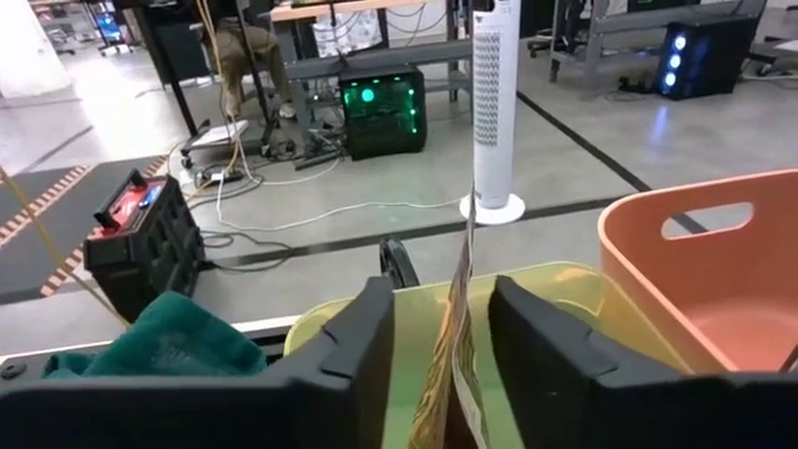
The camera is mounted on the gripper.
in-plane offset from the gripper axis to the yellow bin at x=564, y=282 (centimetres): 6.1 right / 2.8 down
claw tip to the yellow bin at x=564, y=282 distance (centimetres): 9.2
